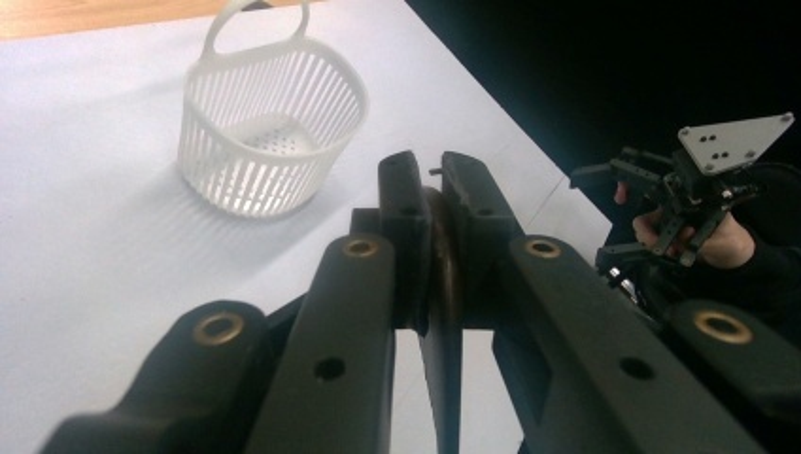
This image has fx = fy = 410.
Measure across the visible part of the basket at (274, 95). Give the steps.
Physical span: about 14.8 cm
Opposite edges: (205, 198), (308, 40)
Apparent span = sqrt((308 - 205)^2 + (198 - 40)^2) = 189 px
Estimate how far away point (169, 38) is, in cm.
37.2
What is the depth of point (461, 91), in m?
0.594
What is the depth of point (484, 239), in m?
0.086
